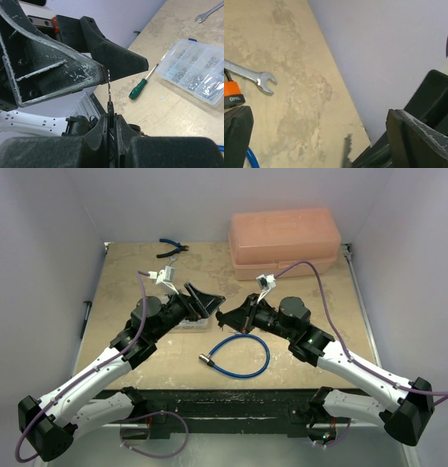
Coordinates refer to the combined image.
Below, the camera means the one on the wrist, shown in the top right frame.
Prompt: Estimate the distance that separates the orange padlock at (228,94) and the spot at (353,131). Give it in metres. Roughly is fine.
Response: It comes to 0.39 m.

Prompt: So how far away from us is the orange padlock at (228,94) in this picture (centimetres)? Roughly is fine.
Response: The camera is 45 cm from the orange padlock at (228,94).

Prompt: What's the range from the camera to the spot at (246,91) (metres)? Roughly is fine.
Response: Roughly 0.51 m.

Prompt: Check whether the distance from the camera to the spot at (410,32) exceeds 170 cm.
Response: no

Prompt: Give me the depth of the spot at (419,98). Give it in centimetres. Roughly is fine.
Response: Looks like 20 cm.

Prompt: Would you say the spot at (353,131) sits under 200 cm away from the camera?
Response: yes

